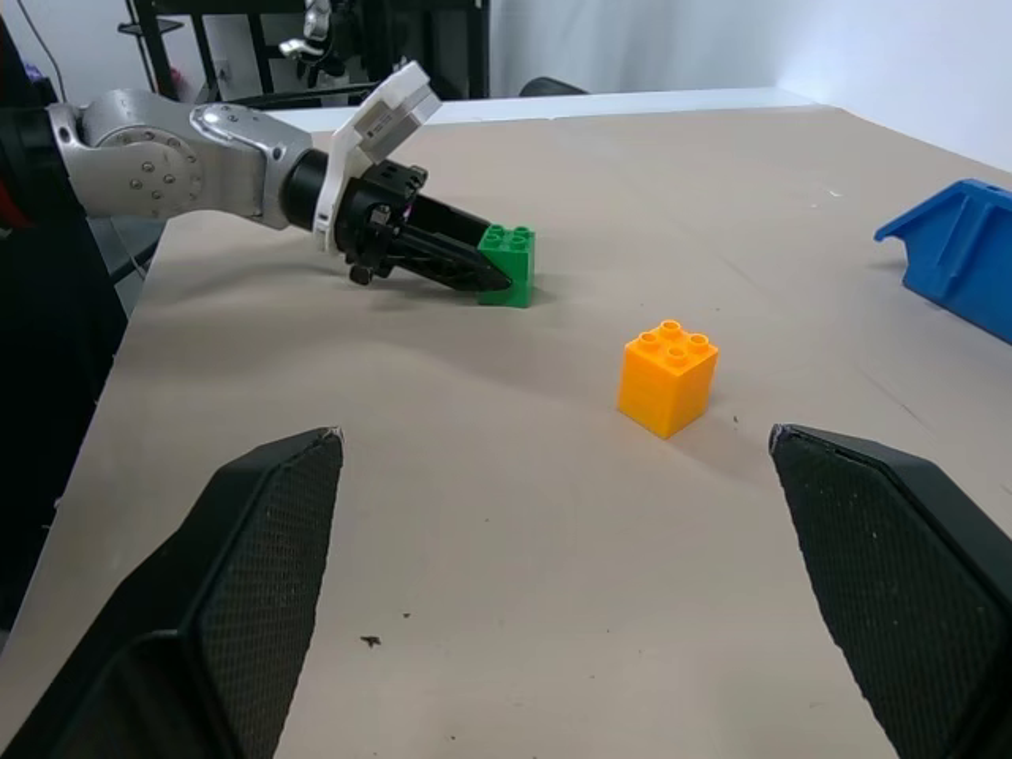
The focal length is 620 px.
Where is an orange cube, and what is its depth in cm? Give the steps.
Position in the image: (669, 364)
Endpoints: (652, 431), (678, 325)
Apparent size = sqrt((678 - 652)^2 + (431 - 325)^2) = 109 px
True size ≈ 5.2 cm
Distance = focal length * true size / apparent size = 620 * 5.2 / 109 = 29.6 cm
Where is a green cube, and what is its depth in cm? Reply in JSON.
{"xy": [508, 249], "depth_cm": 36.9}
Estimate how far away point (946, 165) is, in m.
0.635
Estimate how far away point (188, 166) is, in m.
0.339
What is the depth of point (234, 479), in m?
0.075
